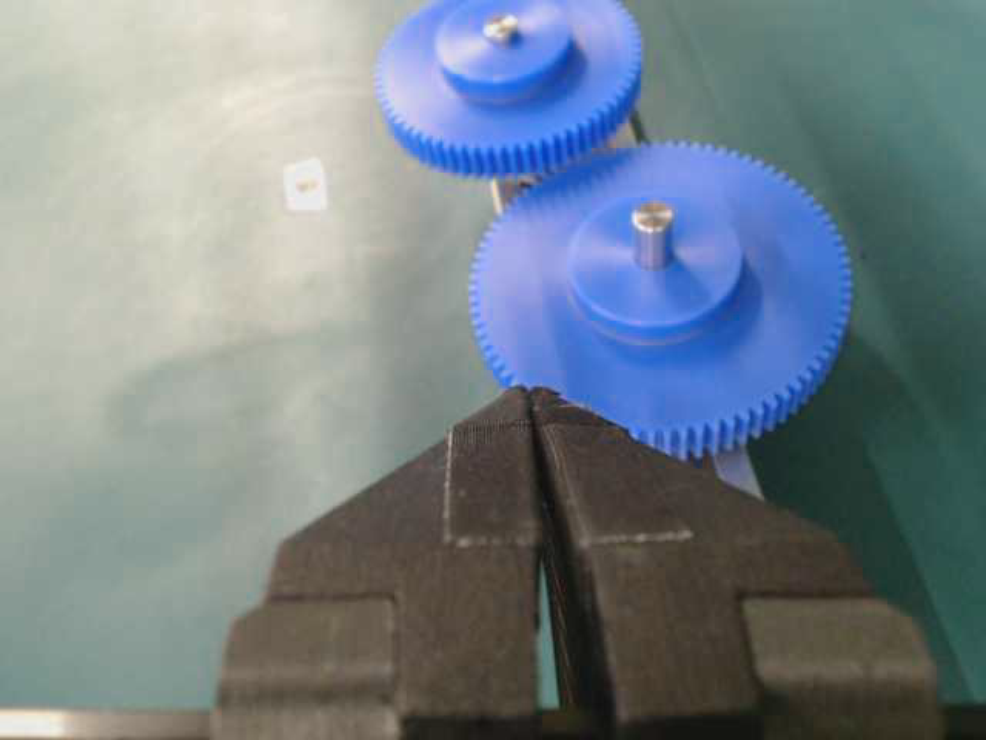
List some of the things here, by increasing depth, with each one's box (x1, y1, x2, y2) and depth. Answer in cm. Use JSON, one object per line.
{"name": "blue plastic gear", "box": [470, 143, 852, 458], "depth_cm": 30.2}
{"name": "blue plastic gear", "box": [376, 0, 642, 179], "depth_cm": 32.7}

